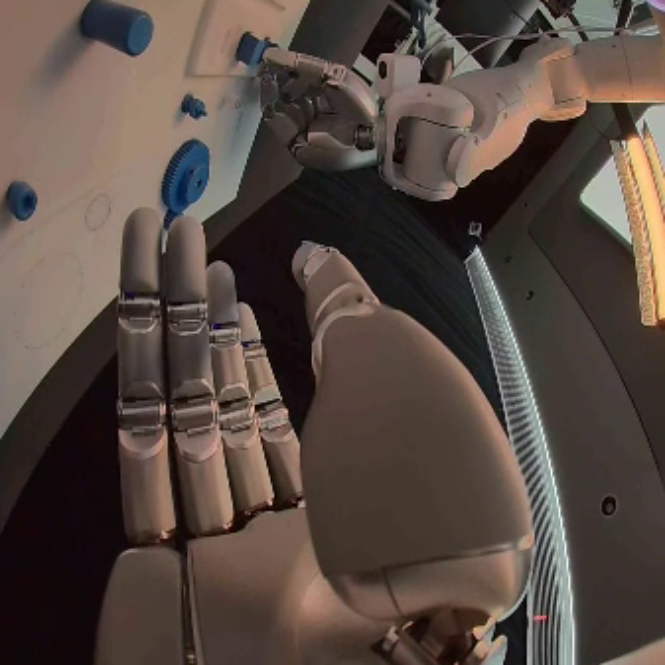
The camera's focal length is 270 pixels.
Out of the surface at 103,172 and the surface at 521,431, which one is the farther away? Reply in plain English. Looks like the surface at 521,431.
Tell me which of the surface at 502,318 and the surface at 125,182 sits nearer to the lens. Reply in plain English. The surface at 125,182.
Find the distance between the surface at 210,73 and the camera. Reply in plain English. Roughly 0.17 metres.
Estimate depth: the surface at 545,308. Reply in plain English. Estimated at 1.64 metres.
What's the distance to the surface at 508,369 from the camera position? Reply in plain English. Roughly 1.72 metres.
